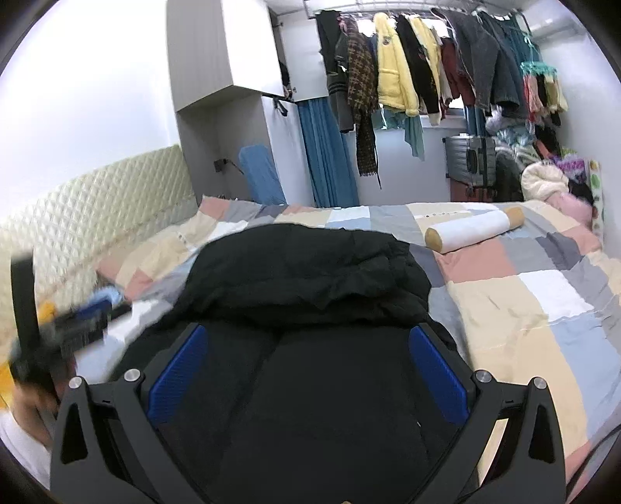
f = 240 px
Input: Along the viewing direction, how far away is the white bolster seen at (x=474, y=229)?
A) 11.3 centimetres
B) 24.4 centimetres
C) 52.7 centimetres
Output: C) 52.7 centimetres
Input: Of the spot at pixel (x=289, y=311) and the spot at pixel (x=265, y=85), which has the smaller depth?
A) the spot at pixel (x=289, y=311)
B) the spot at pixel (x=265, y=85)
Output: A) the spot at pixel (x=289, y=311)
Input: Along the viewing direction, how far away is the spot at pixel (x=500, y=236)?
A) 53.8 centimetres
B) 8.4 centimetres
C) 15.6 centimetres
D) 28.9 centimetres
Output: A) 53.8 centimetres
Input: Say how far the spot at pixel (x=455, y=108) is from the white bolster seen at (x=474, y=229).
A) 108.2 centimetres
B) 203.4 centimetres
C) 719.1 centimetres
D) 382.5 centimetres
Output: B) 203.4 centimetres
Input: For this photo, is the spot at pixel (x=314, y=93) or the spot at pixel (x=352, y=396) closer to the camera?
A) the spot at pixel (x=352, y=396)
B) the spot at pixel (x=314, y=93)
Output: A) the spot at pixel (x=352, y=396)
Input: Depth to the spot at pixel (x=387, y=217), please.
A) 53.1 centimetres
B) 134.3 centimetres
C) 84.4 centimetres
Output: C) 84.4 centimetres
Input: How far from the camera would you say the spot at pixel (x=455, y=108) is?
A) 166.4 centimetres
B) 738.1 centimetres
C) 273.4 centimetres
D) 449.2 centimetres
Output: A) 166.4 centimetres
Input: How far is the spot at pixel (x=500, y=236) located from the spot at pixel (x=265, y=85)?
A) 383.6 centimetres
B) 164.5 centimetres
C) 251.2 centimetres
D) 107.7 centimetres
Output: B) 164.5 centimetres
